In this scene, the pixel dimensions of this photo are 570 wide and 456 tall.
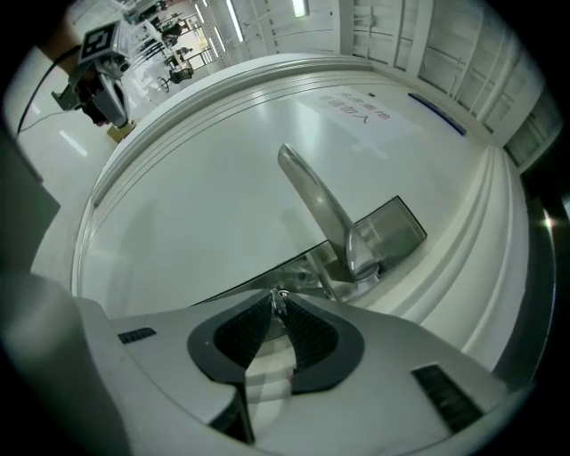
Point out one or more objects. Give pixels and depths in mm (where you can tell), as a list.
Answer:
- plate (392, 227): 143 mm
- small metal key (278, 295)
- handle (316, 200): 99 mm

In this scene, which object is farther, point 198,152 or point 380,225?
point 198,152

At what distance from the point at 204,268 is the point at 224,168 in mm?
175

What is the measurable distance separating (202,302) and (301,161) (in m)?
0.203

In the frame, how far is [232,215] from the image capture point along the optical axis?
184 mm

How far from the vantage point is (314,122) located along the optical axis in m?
0.243

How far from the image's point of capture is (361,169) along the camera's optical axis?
0.184 meters

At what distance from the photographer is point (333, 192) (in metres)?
0.175

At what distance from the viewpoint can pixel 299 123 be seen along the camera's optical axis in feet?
0.812

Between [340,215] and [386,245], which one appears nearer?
[340,215]

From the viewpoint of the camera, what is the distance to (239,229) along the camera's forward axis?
0.175 m

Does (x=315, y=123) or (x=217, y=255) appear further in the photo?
(x=315, y=123)

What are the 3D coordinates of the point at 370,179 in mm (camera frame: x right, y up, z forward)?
(129, 71, 175)

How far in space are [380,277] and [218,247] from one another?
0.666 ft

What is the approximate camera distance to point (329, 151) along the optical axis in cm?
20.5

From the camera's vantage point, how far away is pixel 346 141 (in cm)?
21.0

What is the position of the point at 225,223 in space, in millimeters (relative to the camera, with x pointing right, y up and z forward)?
(-83, 3, 181)

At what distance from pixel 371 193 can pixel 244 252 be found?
0.190 m
